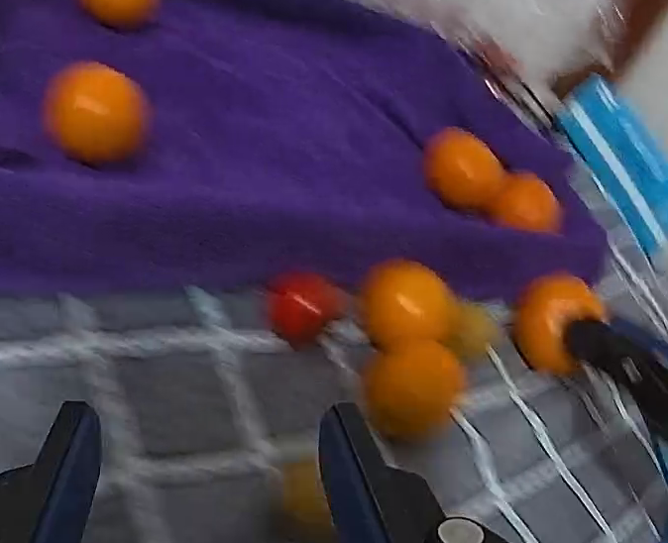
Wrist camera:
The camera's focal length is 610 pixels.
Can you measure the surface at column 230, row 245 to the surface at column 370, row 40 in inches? 10.4
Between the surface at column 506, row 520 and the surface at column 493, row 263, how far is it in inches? 4.3
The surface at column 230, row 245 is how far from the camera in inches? 6.9
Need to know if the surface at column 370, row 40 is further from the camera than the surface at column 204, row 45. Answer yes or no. yes
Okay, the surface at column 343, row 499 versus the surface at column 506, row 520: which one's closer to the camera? surface at column 343, row 499
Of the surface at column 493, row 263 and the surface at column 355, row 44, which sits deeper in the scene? surface at column 355, row 44
